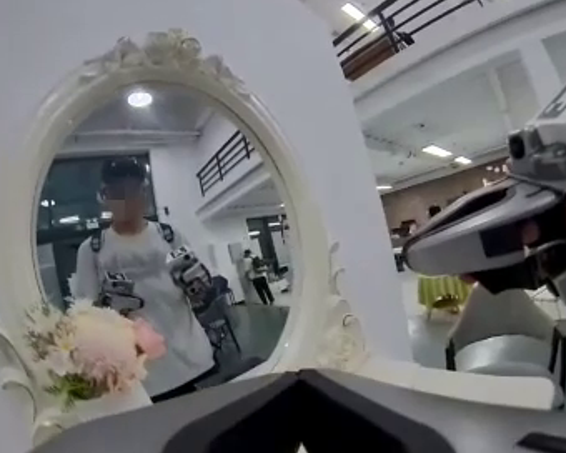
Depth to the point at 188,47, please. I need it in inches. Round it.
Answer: 15 in
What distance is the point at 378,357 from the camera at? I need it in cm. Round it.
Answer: 56 cm
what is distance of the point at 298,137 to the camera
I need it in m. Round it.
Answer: 0.59 m
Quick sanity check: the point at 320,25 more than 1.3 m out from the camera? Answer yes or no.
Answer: no
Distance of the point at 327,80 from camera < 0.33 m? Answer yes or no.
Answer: no
